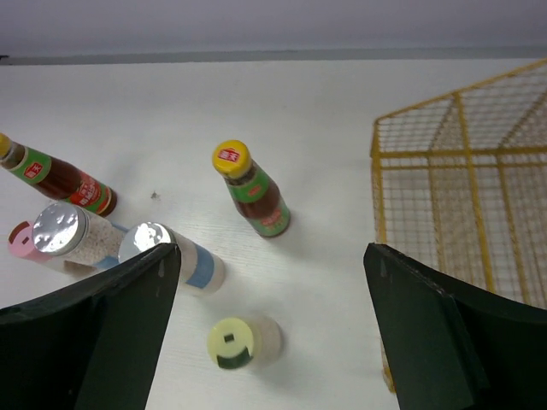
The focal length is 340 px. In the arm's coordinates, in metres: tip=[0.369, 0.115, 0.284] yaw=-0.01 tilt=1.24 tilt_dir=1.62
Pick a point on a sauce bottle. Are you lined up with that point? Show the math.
Sauce bottle: pixel (255, 194)
Where the gripper would land if lowered straight down: (319, 305)
Gap right in the picture: about -0.046 m
Gap up in the picture: about 0.093 m
Picture right, in the arm's axes = (cos(yaw), sin(yaw)) = (cos(-0.01), sin(-0.01)) = (1.000, -0.010)
Picture up, in the arm's axes = (-sin(yaw), cos(yaw)) = (0.010, 1.000)
Move = gap right * picture right + gap up * picture up = -0.046 * (1.000, -0.010) + 0.093 * (0.010, 1.000) = (-0.045, 0.093) m
Target = tip + move = (0.369, 0.115) + (-0.045, 0.093) = (0.324, 0.208) m
Length of the move = sqrt((-0.045)^2 + 0.093^2) = 0.103 m
Lined up (within 0.02 m)? 0.103 >= 0.02, so no
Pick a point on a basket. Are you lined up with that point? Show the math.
Basket: pixel (491, 221)
Where the gripper would land if lowered straight down: (319, 305)
Gap right in the picture: about 0.209 m
Gap up in the picture: about 0.091 m
Picture right, in the arm's axes = (cos(yaw), sin(yaw)) = (cos(-0.01), sin(-0.01)) = (1.000, -0.010)
Picture up, in the arm's axes = (-sin(yaw), cos(yaw)) = (0.010, 1.000)
Move = gap right * picture right + gap up * picture up = 0.209 * (1.000, -0.010) + 0.091 * (0.010, 1.000) = (0.210, 0.089) m
Target = tip + move = (0.369, 0.115) + (0.210, 0.089) = (0.579, 0.204) m
Length of the move = sqrt(0.210^2 + 0.089^2) = 0.228 m
Lined up (within 0.02 m)? 0.228 >= 0.02, so no
